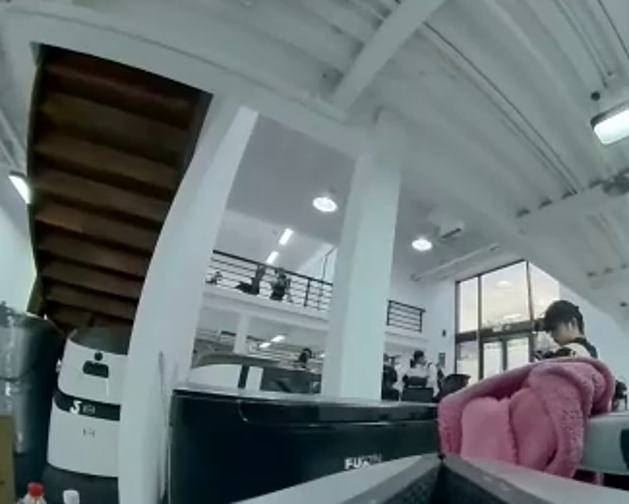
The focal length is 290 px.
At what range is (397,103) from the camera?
1.83 metres

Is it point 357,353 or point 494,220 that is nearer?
point 357,353

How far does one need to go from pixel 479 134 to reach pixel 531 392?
7.107ft

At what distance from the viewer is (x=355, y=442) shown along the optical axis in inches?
12.37

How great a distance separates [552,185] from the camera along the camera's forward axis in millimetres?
1883

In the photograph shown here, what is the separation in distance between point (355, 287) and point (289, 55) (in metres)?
1.42

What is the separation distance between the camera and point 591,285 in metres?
2.72

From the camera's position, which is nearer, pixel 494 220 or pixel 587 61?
pixel 587 61

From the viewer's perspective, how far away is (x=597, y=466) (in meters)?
0.07

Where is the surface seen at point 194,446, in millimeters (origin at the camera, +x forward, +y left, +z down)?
(263, 132, 180)

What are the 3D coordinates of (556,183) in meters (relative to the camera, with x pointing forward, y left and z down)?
(1.851, -1.877, -0.673)

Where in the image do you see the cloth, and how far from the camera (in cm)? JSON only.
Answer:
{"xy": [533, 409], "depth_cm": 8.7}

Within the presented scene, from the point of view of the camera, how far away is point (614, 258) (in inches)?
91.28

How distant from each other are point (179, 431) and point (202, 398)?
0.04m

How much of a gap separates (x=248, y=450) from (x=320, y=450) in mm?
81

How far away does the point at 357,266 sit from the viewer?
1454 mm

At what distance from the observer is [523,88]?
4.505 ft

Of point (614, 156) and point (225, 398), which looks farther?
point (614, 156)
